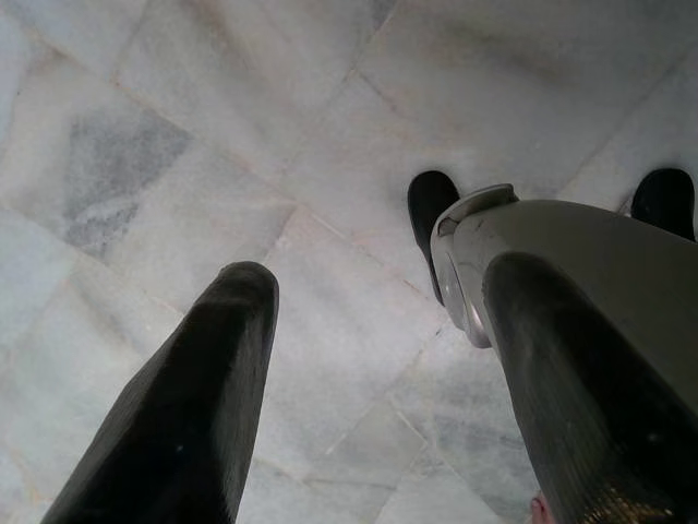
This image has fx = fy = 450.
The spot at [581, 307] and the spot at [483, 509] differ in depth, and the closer of them is the spot at [581, 307].
By my estimate, the spot at [352, 260] is 62.6 cm from the camera.
From the viewpoint of this photo, the spot at [568, 178] is 57.6 cm away.
In this image, the spot at [298, 284] is behind the spot at [462, 211] by roughly 30.0 cm.
A straight line from the spot at [581, 307] to the spot at [298, 284] would be 57.7 cm long.
